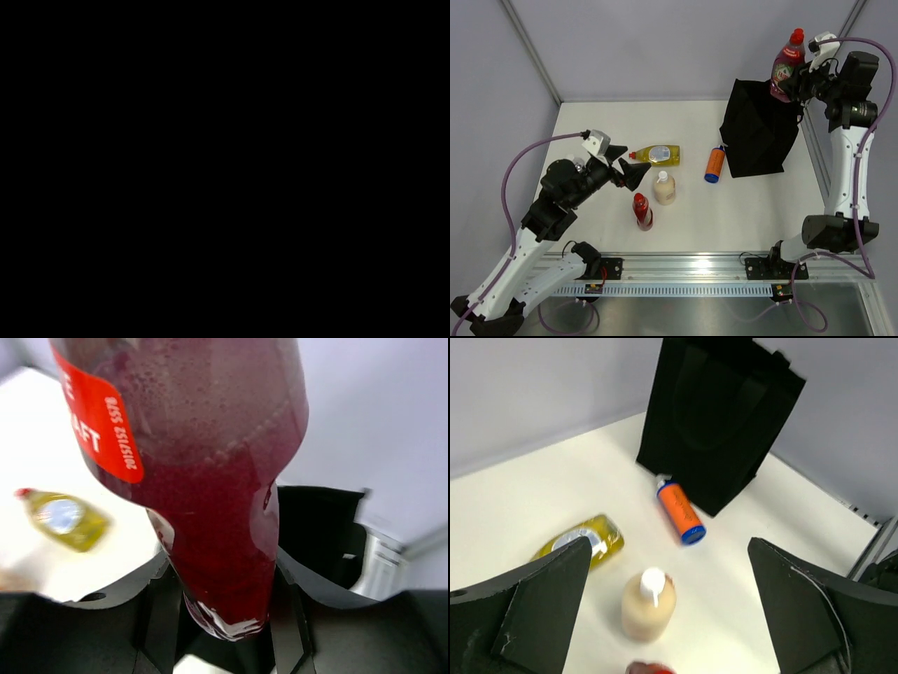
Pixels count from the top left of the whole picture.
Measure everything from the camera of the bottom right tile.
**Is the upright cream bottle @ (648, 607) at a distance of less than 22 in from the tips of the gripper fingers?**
yes

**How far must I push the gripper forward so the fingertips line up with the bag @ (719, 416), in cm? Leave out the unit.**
36.7

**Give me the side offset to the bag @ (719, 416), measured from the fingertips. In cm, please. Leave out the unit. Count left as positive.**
-8.0

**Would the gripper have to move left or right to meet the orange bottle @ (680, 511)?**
right

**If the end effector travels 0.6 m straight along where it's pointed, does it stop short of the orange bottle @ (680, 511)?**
no

